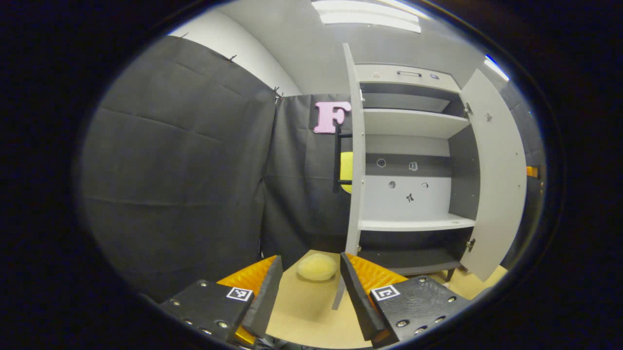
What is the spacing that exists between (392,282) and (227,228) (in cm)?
89.6

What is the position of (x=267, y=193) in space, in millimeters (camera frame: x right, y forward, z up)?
(-320, 1094, -129)

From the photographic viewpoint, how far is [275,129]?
1160 millimetres

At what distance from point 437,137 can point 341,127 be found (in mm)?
683

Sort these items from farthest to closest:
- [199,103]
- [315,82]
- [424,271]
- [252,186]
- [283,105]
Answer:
[315,82], [283,105], [252,186], [199,103], [424,271]

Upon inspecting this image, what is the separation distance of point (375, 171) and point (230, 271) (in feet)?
3.507

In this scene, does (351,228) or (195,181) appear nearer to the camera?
(351,228)

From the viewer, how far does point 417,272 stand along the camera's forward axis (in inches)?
15.29

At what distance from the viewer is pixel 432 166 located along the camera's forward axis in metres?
0.638

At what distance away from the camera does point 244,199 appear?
90.2 cm

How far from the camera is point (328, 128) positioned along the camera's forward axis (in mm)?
1098

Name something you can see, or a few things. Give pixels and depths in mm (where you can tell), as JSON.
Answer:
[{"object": "white cabinet", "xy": [414, 223], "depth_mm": 483}, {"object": "wooden table", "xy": [302, 316]}]

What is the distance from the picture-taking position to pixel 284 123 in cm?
116.4

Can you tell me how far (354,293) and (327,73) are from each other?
2831 mm

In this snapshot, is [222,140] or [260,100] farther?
[260,100]

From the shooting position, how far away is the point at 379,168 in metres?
0.749

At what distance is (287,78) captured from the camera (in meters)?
2.033

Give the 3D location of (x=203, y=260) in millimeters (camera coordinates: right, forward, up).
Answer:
(-568, 556, -493)
